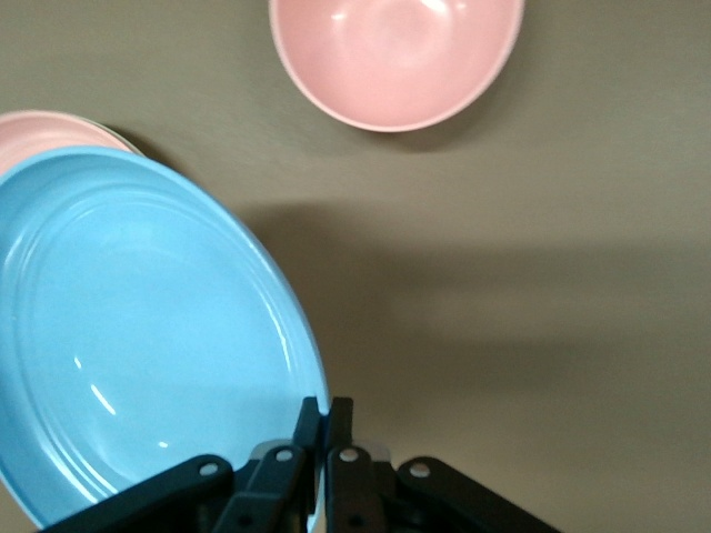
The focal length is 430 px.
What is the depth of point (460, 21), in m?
0.260
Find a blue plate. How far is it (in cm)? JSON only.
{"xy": [159, 349], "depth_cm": 16.6}
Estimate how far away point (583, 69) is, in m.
0.273
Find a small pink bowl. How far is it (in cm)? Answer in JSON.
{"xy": [389, 66], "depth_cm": 27.5}
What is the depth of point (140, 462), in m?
0.177
